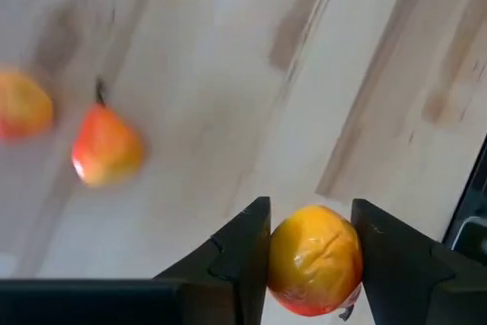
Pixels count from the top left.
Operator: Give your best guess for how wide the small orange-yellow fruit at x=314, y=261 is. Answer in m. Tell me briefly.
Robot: About 0.026 m.
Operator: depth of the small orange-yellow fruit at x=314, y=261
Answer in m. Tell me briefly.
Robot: Approximately 0.086 m.
